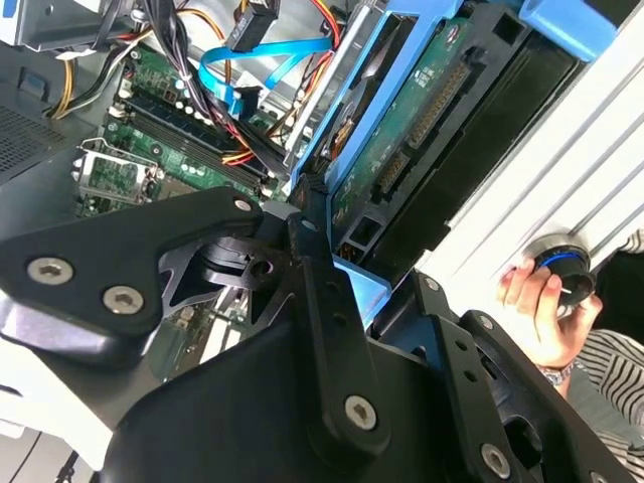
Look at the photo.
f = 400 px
The 3D distance between the spot at (143, 415) and the disk at (418, 116) comes to 9.5 cm.
The disk at (418, 116) has a depth from the camera of 10.9 cm.
The spot at (588, 457) lies at a distance from the spot at (594, 119) of about 38.9 cm.
